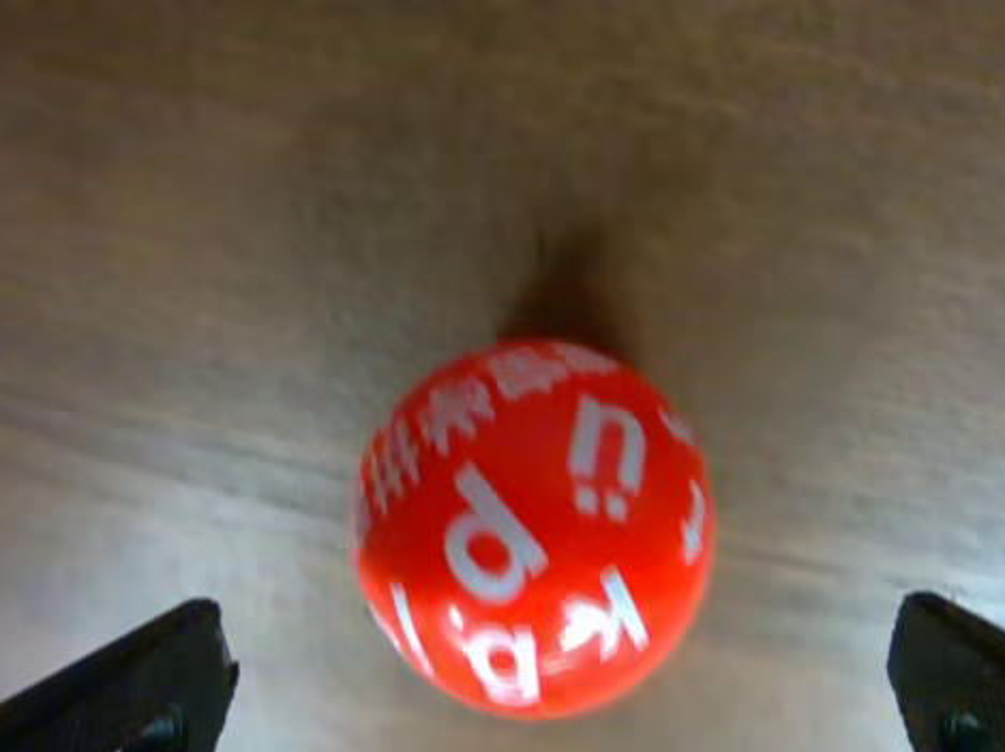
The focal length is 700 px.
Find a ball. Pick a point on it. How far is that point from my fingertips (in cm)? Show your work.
Where the fingertips would meet: pixel (560, 633), depth ≈ 9.5 cm
Ball: pixel (534, 504), depth ≈ 9.9 cm
Forward = object depth − fingertip depth = 9.9 − 9.5 = 0.4 cm
Right of the fingertips ≈ -0.4 cm
Down from the fingertips ≈ -1.7 cm
Total distance = √(forward² + right² + down²) = √(0.4² + (-0.4)² + (-1.7)²) = 1.8 cm
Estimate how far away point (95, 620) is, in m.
0.200
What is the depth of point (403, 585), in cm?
10.3
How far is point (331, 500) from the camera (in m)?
0.176
